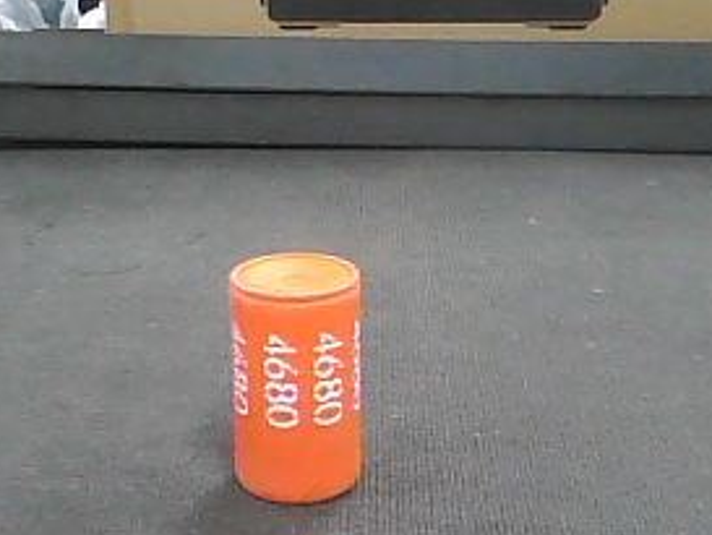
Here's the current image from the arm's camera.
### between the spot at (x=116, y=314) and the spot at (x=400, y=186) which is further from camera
The spot at (x=400, y=186).

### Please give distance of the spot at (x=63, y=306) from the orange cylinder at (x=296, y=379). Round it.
0.24 m.

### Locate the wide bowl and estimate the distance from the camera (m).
Not visible.

